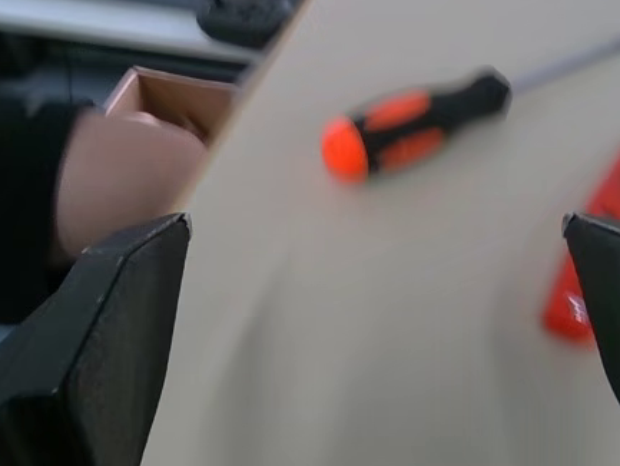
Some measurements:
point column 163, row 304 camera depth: 9cm.
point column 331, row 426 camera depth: 15cm.
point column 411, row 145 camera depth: 20cm.
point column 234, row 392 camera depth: 16cm.
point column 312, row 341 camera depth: 17cm.
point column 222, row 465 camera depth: 15cm.
